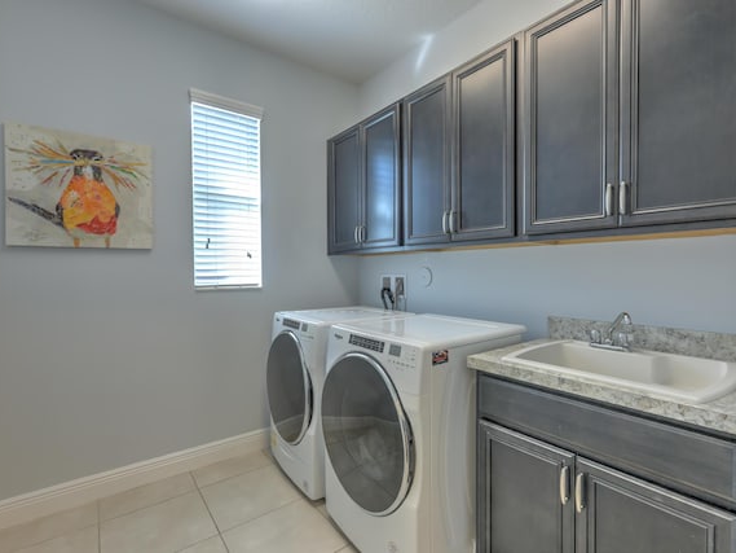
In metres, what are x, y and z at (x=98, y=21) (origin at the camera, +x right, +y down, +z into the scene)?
(-1.42, -1.35, 2.00)

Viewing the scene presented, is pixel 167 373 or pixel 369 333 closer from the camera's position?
pixel 369 333

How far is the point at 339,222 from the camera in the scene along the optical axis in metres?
2.68

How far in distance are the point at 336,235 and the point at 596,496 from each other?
212 centimetres

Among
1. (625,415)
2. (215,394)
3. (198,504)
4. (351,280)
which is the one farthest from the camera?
(351,280)

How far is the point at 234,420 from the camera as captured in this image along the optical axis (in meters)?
2.46

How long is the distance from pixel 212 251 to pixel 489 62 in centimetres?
189

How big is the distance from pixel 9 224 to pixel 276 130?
4.99 feet

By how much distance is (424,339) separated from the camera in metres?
1.40

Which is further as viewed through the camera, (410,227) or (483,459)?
(410,227)

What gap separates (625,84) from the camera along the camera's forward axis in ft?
3.82

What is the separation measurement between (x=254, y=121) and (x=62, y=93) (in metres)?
0.98

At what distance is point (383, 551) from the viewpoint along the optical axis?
144cm

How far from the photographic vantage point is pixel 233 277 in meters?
2.45

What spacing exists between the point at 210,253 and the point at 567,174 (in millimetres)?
2044

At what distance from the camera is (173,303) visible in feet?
7.34

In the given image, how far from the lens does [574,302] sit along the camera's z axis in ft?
5.42

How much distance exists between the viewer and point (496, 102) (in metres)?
1.58

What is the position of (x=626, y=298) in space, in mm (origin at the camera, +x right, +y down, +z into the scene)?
(1088, 92, 1480)

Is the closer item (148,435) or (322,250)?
(148,435)

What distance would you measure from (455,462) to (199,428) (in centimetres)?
170

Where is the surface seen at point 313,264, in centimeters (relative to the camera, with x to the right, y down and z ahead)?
(-40, -9, 277)

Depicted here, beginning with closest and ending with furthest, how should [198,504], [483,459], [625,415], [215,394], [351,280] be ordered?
[625,415] → [483,459] → [198,504] → [215,394] → [351,280]
